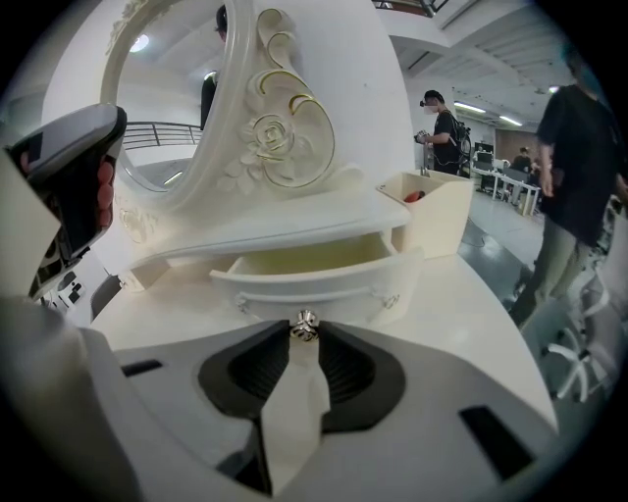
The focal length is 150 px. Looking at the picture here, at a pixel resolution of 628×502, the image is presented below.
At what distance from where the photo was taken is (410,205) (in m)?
0.14

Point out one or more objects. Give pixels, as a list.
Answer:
- silver knob [306,326]

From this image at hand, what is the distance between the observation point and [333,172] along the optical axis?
20.3 cm

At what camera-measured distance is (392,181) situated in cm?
22.4

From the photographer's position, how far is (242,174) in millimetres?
214

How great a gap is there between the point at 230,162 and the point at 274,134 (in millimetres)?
88

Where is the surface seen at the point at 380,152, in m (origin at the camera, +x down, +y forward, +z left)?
(-0.159, 0.203, -0.114)

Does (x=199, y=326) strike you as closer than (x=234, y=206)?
Yes

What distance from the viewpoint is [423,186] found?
0.17 metres

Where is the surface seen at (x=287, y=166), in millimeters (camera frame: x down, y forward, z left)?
(-123, 199, 33)

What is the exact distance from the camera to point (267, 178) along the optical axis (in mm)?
214

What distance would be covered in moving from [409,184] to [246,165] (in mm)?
263

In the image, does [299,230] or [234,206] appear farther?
[234,206]

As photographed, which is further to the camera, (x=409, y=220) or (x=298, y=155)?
(x=298, y=155)

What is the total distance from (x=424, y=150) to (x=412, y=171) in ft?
11.00

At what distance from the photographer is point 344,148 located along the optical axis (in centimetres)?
19.7

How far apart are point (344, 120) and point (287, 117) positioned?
0.08 meters

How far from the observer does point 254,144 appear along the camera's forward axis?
184 millimetres
